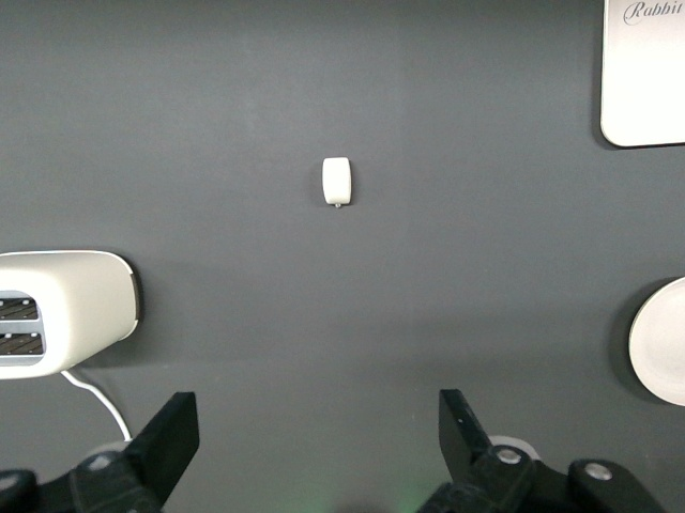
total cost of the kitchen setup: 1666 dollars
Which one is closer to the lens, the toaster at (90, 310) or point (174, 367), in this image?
toaster at (90, 310)

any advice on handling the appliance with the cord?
unplug it and let it cool first

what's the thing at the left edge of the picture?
a white toaster

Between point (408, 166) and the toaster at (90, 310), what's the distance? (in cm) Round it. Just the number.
45

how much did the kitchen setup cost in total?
the kitchen setup cost 1666 dollars in total.

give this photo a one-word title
countertop

